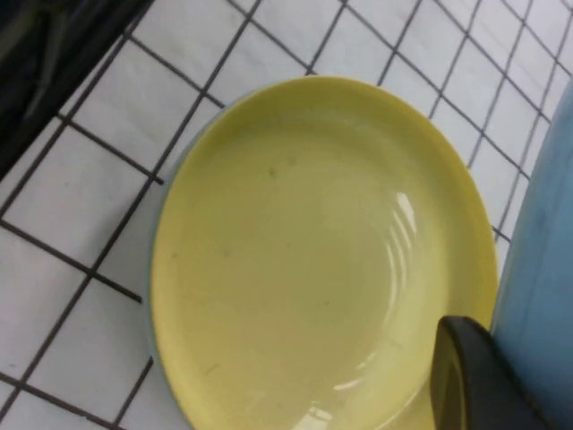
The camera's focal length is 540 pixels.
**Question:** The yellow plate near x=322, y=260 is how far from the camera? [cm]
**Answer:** Around 26.7 centimeters.

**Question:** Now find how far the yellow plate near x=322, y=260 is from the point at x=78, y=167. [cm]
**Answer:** About 11.9 centimeters.

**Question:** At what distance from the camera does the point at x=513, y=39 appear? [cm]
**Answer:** I'd say 39.3 centimeters.

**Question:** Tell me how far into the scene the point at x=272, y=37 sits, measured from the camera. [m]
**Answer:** 0.288 meters.

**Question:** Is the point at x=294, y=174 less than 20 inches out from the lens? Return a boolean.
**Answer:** True

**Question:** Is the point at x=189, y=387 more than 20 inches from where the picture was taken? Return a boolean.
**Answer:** False

